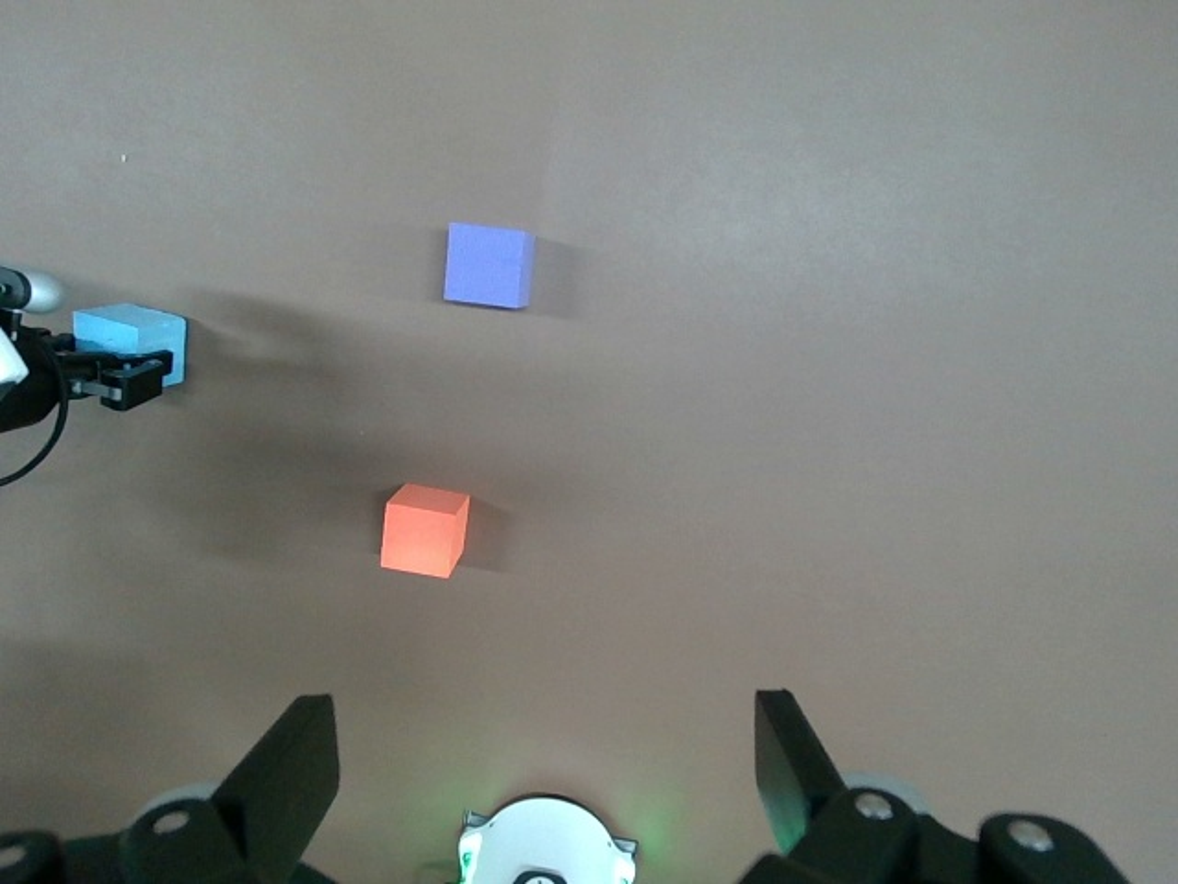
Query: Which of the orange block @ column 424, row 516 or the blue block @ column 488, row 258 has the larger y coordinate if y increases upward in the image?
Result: the blue block
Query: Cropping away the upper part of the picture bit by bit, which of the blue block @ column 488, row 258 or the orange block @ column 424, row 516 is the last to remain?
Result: the orange block
